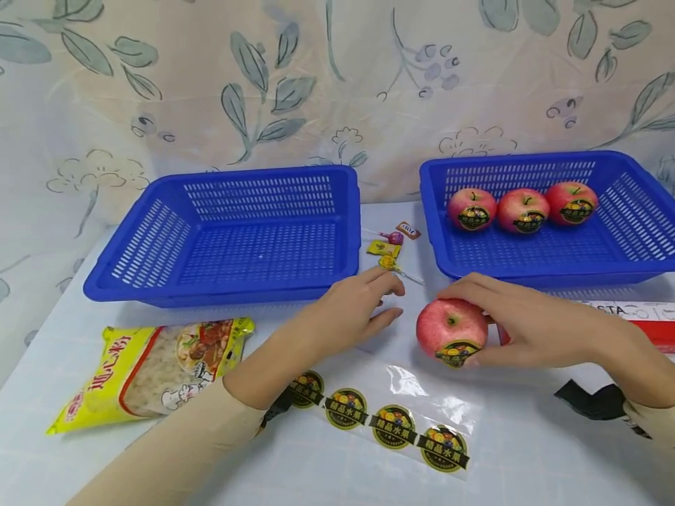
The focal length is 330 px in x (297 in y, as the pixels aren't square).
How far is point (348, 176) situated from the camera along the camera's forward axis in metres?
0.536

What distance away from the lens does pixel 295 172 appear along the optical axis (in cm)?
58.7

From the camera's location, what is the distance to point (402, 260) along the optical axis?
0.536 metres

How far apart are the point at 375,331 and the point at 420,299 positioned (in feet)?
0.428

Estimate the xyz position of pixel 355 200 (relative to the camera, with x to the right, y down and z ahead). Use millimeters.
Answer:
(28, -87, 495)

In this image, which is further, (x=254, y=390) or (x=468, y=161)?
(x=468, y=161)

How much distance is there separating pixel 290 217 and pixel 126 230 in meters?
0.249

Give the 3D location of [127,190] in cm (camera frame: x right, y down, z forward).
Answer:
(-35.9, -12.0, 62.2)

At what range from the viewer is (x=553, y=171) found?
1.764ft

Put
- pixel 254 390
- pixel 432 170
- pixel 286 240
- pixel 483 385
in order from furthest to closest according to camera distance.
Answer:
pixel 286 240 → pixel 432 170 → pixel 483 385 → pixel 254 390

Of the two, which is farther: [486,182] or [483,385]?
[486,182]

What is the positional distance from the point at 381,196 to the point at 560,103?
0.332 metres

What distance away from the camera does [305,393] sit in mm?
416

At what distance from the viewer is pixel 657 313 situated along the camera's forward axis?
0.382 m

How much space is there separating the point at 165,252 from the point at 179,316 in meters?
0.122

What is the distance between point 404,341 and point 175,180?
0.481 metres

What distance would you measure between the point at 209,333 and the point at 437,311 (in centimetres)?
29.8

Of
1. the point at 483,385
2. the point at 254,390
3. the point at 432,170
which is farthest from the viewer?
the point at 432,170

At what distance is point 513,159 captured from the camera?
0.542 m

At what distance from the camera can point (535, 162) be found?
539 millimetres

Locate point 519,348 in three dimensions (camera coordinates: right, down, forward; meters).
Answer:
(0.171, 0.100, 0.292)

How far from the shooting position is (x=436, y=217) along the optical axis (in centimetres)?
44.6
